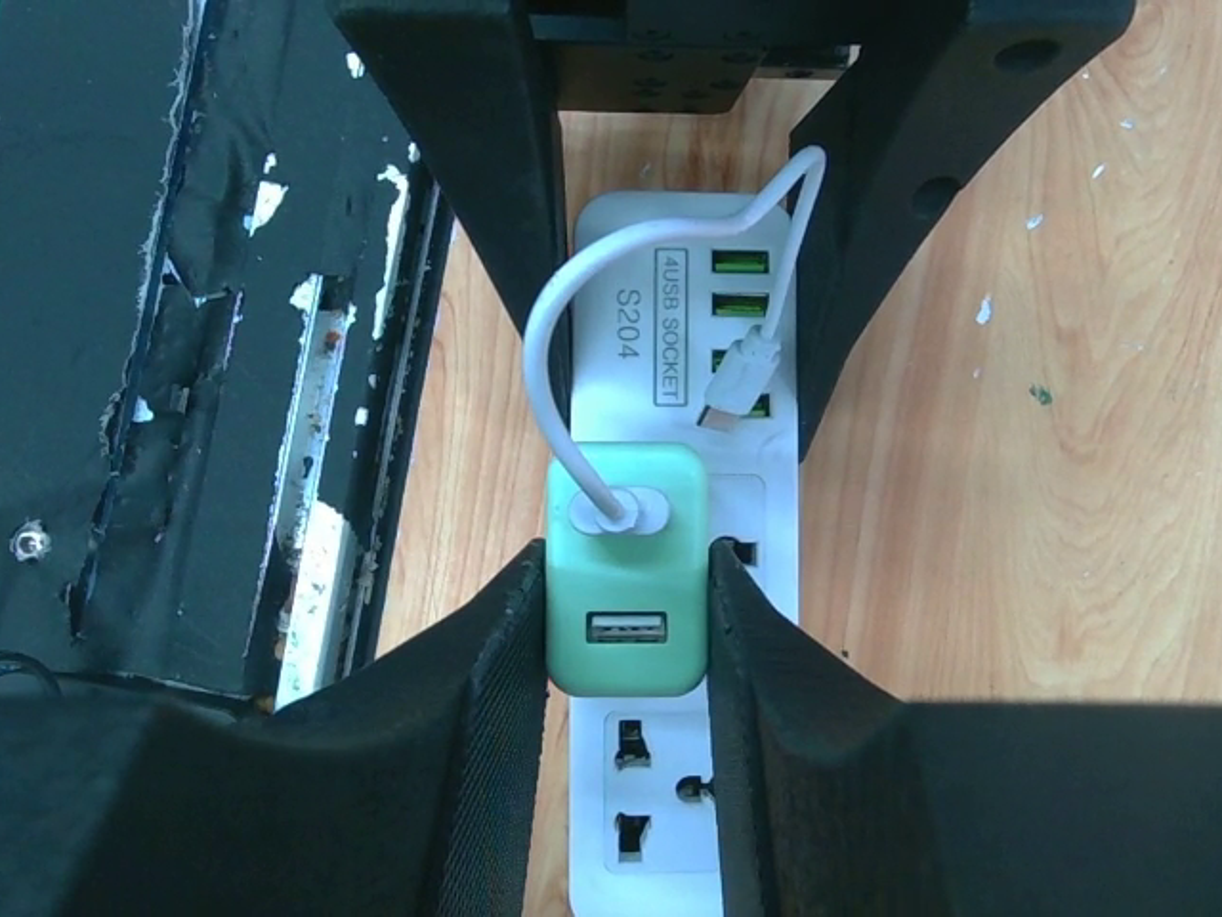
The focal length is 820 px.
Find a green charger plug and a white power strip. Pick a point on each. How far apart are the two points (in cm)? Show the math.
Green charger plug: at (627, 581), depth ≈ 12.5 cm
White power strip: at (650, 329), depth ≈ 17.5 cm
Gap across the image ≈ 4.6 cm
Depth gap = 17.5 − 12.5 = 5.0 cm
Total distance = √(gap across the image² + depth gap²) = √(4.6² + 5.0²) = 6.8 cm
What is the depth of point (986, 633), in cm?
20.3
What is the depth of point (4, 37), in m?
0.213
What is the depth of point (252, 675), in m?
0.208
